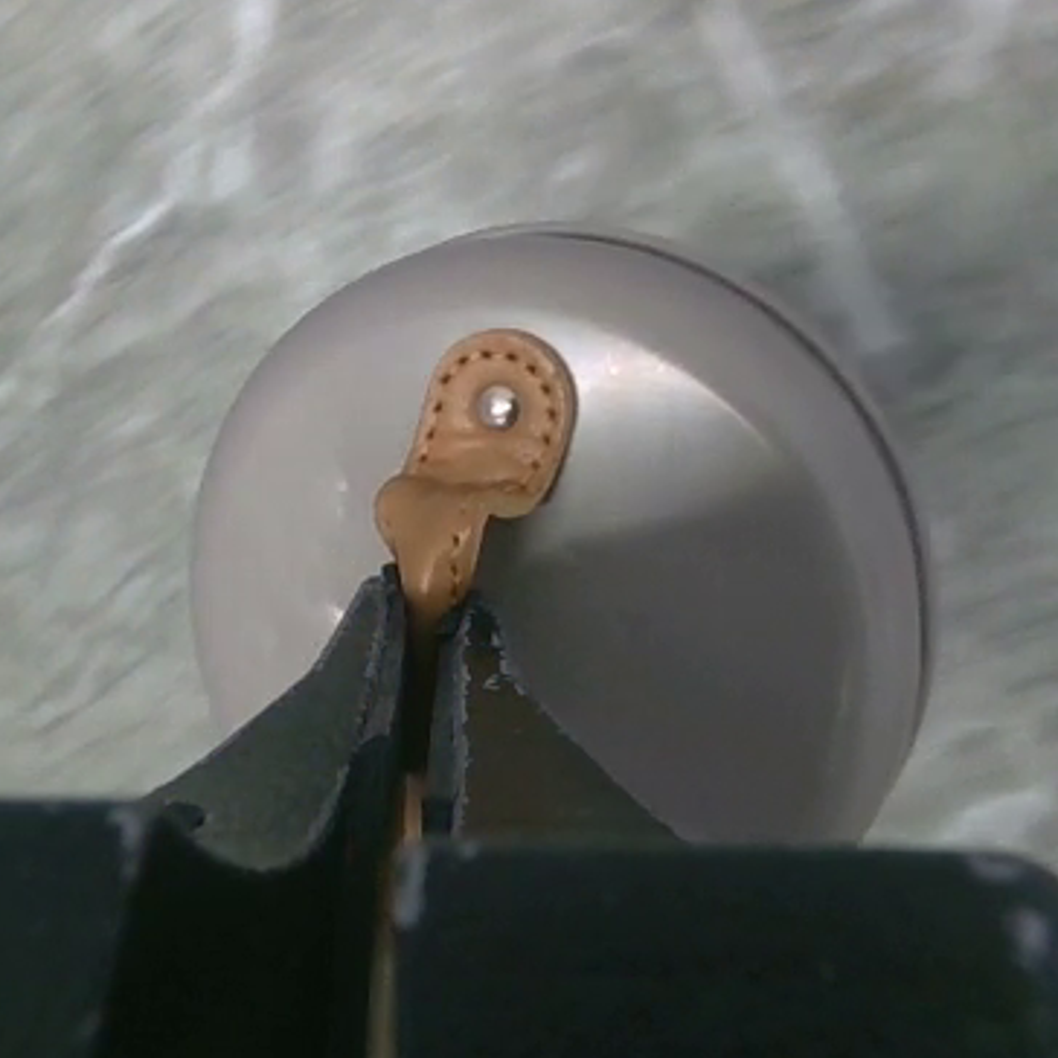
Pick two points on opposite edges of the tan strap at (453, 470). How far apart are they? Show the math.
Physical span ≈ 1.7 cm
Edge pixels: (411, 451), (532, 507)
Span in the image = √((532 − 411)² + (507 − 451)²) = 133 px
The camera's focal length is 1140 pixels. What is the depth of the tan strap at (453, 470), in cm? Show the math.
Depth = focal length × physical span ÷ span in the image = 1140 × 1.7 ÷ 133 = 14.6 cm
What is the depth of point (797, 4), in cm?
29.1
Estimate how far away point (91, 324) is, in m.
0.34
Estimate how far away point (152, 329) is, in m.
0.34
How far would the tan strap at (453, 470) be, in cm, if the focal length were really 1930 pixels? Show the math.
Depth = focal length × physical span ÷ span in the image = 1930 × 1.7 ÷ 133 = 24.7 cm
